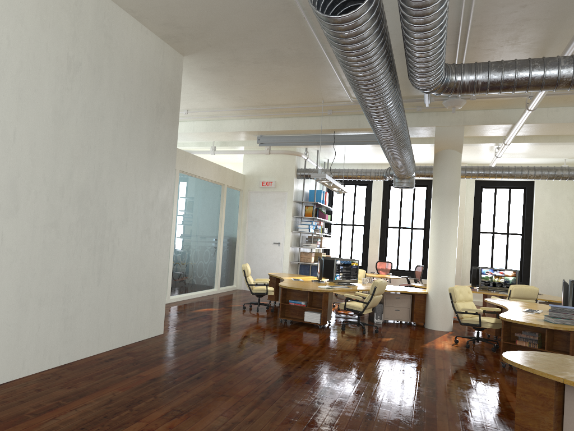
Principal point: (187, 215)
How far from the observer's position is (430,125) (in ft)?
33.4

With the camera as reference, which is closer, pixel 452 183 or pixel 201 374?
pixel 201 374

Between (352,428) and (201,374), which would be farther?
(201,374)

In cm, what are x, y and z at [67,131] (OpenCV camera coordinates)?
(-135, -95, 560)

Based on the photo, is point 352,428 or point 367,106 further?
point 367,106

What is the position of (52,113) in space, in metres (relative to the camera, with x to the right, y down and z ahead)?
(-1.46, -1.10, 5.37)

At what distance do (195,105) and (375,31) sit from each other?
7052 mm

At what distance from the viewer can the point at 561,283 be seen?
14643 mm

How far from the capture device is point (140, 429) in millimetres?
4040

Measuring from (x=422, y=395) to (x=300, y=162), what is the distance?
1037cm

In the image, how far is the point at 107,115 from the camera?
625cm

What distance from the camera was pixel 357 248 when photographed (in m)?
23.1

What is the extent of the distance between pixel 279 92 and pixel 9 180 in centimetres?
622

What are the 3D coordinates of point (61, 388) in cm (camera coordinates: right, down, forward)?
(-124, 170, 490)

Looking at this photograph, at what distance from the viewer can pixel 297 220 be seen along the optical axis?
50.1 ft

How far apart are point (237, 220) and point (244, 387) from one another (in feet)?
32.7

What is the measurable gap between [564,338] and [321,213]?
961 cm

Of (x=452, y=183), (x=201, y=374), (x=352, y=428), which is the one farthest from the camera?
(x=452, y=183)

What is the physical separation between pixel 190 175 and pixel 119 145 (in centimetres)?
560

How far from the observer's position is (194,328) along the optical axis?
8.46 metres

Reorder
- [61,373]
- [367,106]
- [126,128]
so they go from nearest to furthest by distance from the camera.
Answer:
[61,373]
[367,106]
[126,128]

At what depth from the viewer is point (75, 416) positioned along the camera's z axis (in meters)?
4.22

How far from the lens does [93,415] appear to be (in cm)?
427
